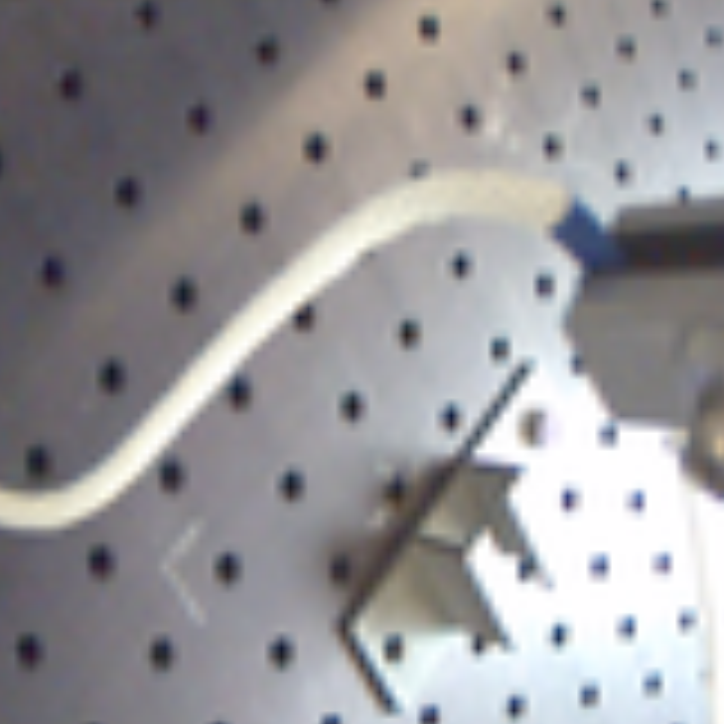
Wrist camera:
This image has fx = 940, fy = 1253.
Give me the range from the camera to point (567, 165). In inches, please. ~12.0 inches.
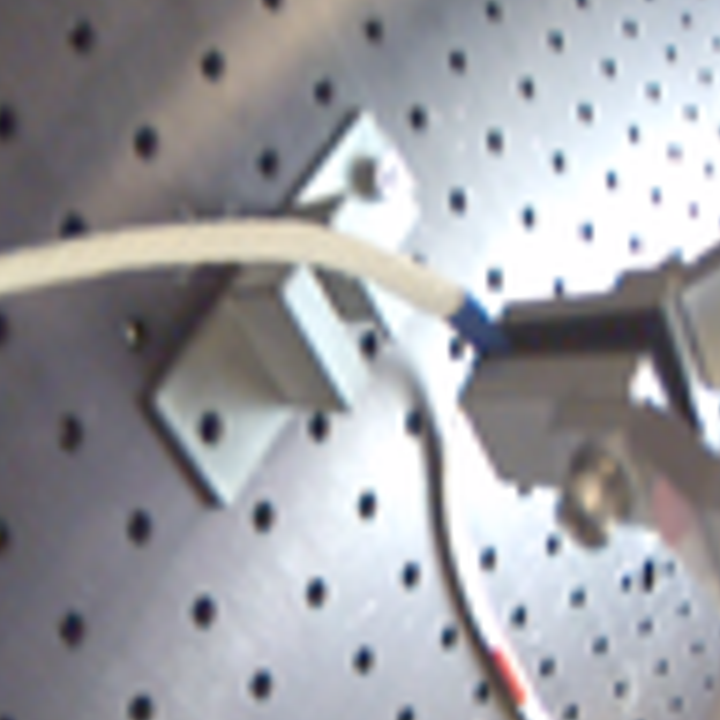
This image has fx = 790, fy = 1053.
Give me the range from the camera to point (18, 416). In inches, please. ~6.6 inches.
